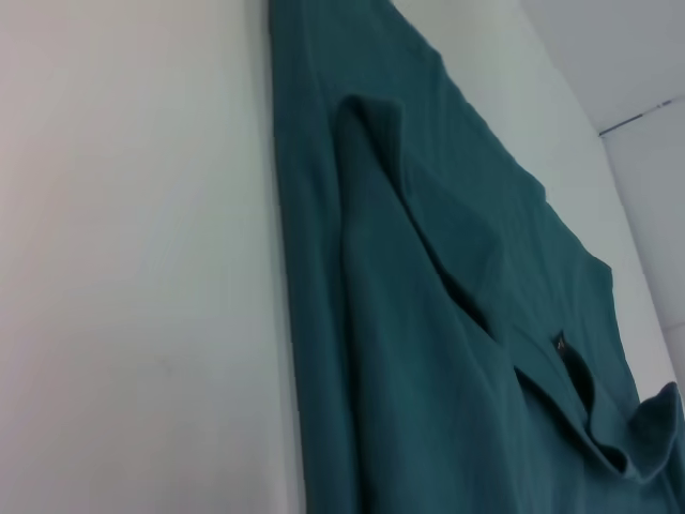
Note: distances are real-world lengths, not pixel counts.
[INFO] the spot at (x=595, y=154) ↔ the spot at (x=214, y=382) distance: 963mm.
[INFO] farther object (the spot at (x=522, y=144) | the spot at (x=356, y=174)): The spot at (x=522, y=144).
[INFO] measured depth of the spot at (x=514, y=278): 454mm.
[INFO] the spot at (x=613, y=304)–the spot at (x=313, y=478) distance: 544mm.
